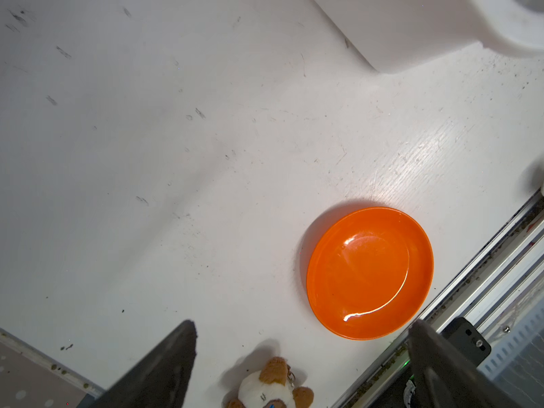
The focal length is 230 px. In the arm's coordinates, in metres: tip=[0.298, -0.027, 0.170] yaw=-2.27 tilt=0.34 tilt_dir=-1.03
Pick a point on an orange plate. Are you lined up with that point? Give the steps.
Orange plate: at (370, 267)
Where the gripper would land: (282, 226)
Error right in the image ≈ 0.102 m
Error up in the image ≈ -0.050 m
Image right, in the arm's axes = (cos(yaw), sin(yaw)) = (cos(-2.27), sin(-2.27)) = (-0.644, -0.765)
Image up, in the arm's axes = (-sin(yaw), cos(yaw)) = (0.765, -0.644)
Move = error right × image right + error up × image up = 0.102 × (-0.644, -0.765) + (-0.050) × (0.765, -0.644) = (-0.104, -0.046) m
Goal = tip + move = (0.298, -0.027) + (-0.104, -0.046) = (0.194, -0.073) m
Length of the move = √((-0.104)² + (-0.046)²) = 0.114 m
Lined up (within 0.02 m)? 0.114 ≥ 0.02, so no
